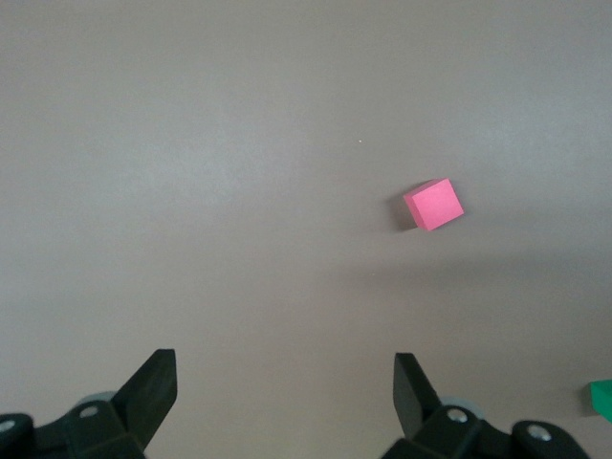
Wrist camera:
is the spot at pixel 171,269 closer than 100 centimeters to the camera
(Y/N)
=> Y
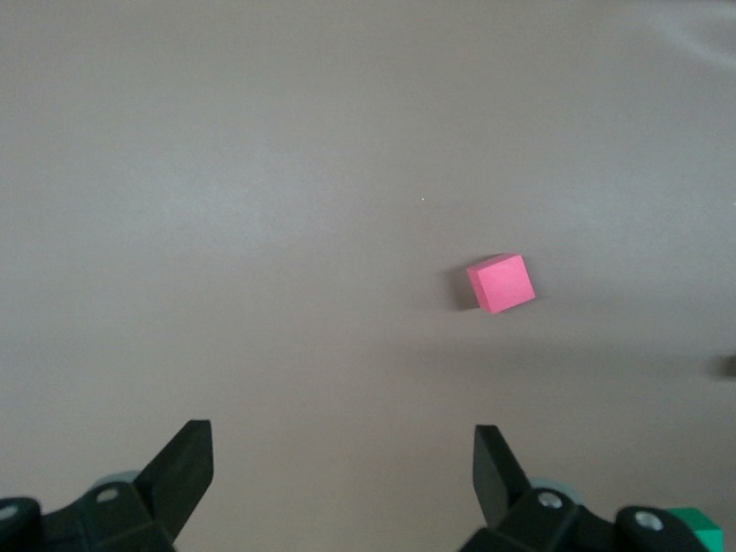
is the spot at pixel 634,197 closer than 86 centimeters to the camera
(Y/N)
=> Y
